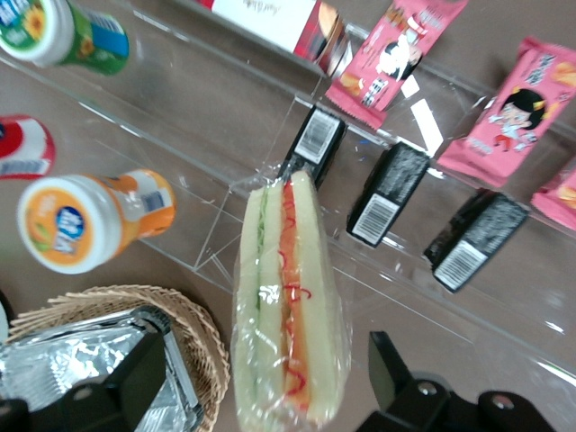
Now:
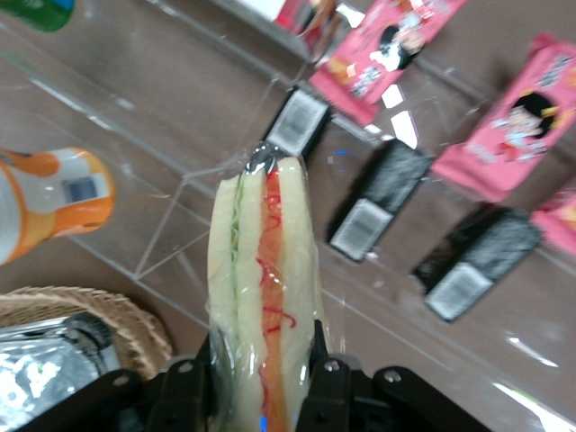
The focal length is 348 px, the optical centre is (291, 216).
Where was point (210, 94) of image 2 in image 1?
[239, 111]
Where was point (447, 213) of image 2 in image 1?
[455, 200]
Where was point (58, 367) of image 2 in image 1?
[127, 353]
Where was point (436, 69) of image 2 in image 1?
[437, 72]
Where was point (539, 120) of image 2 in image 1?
[528, 113]
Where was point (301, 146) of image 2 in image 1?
[321, 154]
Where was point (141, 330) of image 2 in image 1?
[194, 318]
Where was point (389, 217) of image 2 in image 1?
[397, 207]
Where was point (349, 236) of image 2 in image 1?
[366, 225]
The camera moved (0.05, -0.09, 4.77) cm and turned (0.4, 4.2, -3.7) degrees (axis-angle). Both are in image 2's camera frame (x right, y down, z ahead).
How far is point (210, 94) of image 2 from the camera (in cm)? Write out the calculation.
Same point in image 1: (239, 111)
Lens distortion: small
Corrected for the turn = (239, 111) rotated by (-0.4, -4.2, 3.7) degrees = (220, 108)
Disparity in y = 108 - 94 = 14 px
Pixels from centre = 108 - 216 = -108 px
Depth = (focal length * move down - pixels from centre * move ahead) / disparity = (348 * (-0.09) - (-108) * 4.77) / 14 = (-31.32 - (-515.16)) / 14 = 483.84 / 14 = 34.6 cm
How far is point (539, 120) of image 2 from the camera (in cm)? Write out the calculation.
Same point in image 1: (528, 113)
Lens distortion: small
Corrected for the turn = (528, 113) rotated by (-0.4, -4.2, 3.7) degrees = (498, 134)
Disparity in x = 498 - 539 = -41 px
Pixels from centre = 498 - 291 = 207 px
Depth = (focal length * move right - pixels from centre * move ahead) / disparity = (348 * 0.05 - 207 * 4.77) / (-41) = (17.4 - 987.39) / (-41) = -969.99 / (-41) = 23.7 cm
